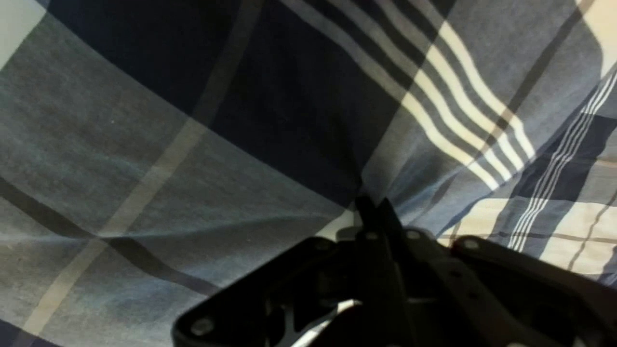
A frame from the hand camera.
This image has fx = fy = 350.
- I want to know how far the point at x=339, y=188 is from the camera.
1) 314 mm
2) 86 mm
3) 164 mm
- 3
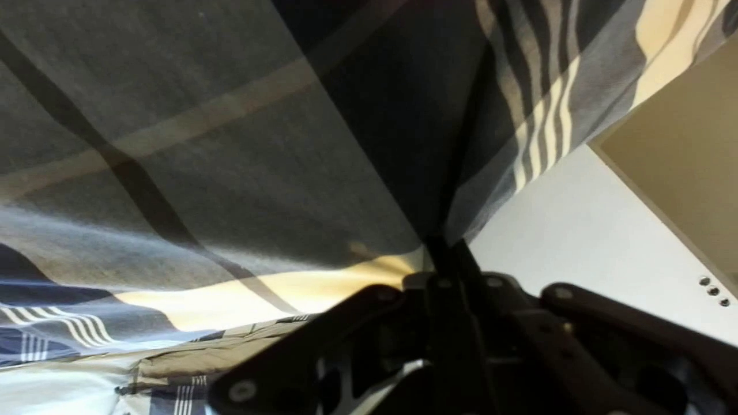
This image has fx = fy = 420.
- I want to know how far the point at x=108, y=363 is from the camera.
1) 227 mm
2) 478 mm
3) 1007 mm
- 3
